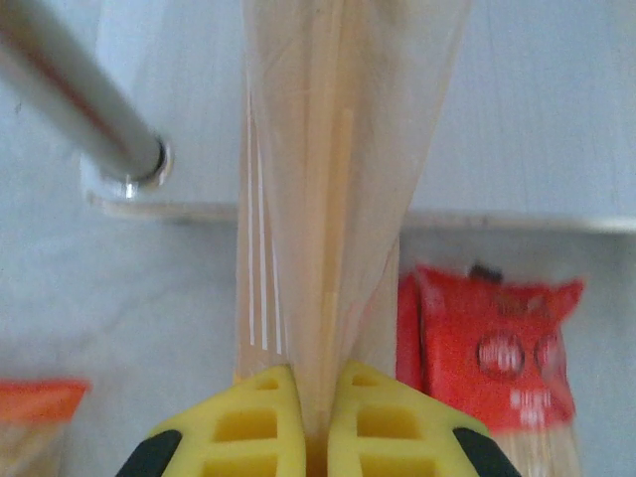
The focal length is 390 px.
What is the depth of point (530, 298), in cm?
19.2
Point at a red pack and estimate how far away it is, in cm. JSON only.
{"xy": [493, 350], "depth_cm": 18.1}
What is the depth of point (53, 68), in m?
0.096
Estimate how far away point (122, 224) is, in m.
0.215
